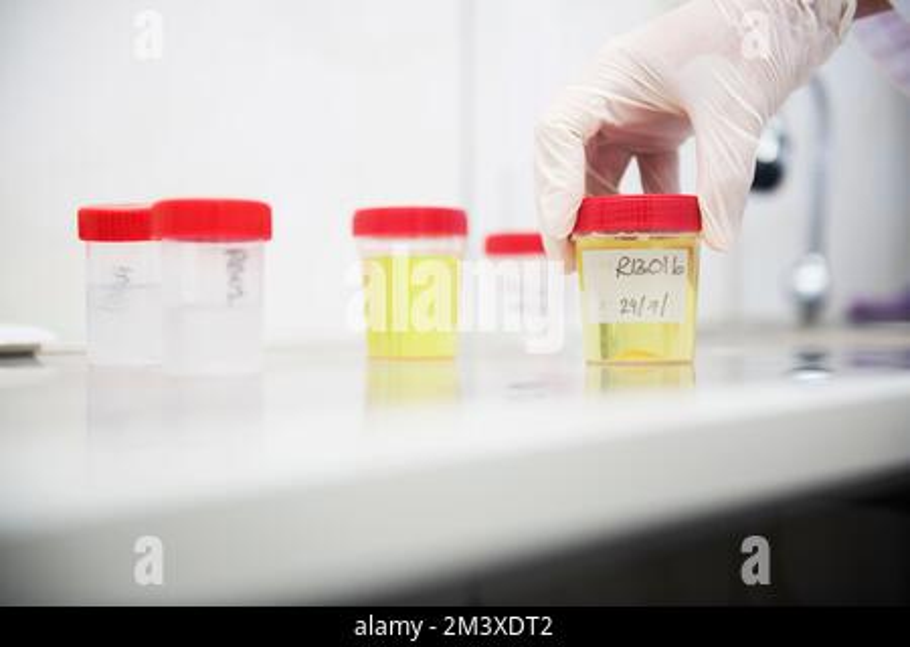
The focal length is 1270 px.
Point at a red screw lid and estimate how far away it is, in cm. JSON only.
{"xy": [638, 213], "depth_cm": 53.2}
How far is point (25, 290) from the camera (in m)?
0.69
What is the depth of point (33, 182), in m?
0.69
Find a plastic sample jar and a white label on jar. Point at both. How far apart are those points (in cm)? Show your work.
Plastic sample jar: pixel (213, 284), depth ≈ 53.7 cm
White label on jar: pixel (635, 286), depth ≈ 53.7 cm
Offset in the image plane ≈ 17.9 cm
Depth offset = 53.7 - 53.7 = 0.0 cm
Distance = √(offset in the image plane² + depth offset²) = √(17.9² + 0.0²) = 17.9 cm
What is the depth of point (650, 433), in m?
0.37
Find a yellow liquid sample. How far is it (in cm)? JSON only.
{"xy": [640, 332], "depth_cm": 54.7}
